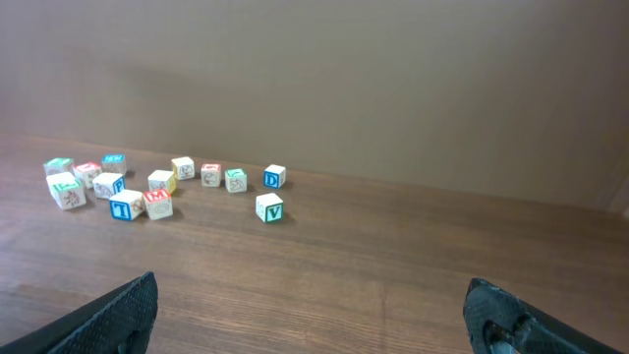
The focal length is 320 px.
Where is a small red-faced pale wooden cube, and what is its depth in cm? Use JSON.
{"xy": [158, 202], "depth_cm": 42.8}
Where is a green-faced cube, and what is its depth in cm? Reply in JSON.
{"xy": [60, 165], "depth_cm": 50.0}
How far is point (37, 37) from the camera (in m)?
0.596
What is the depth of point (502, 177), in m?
0.583
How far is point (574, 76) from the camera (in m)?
0.499
